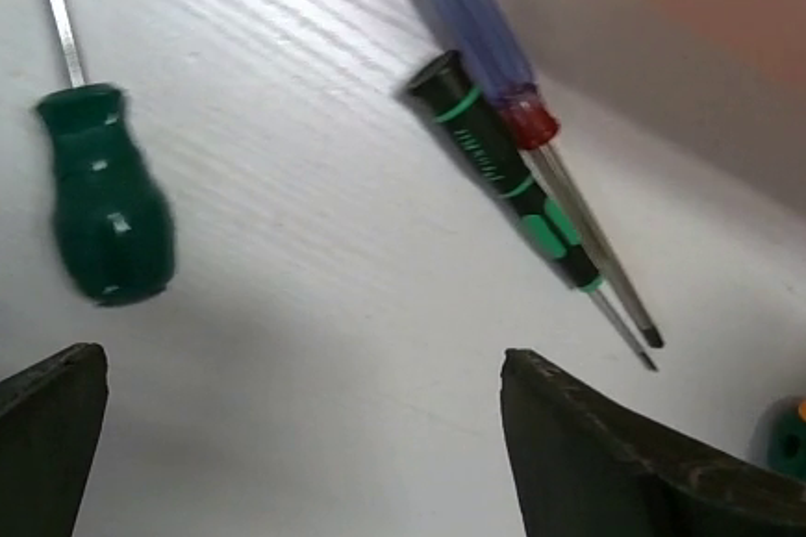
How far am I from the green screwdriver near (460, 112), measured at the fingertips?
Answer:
It's 4.4 in.
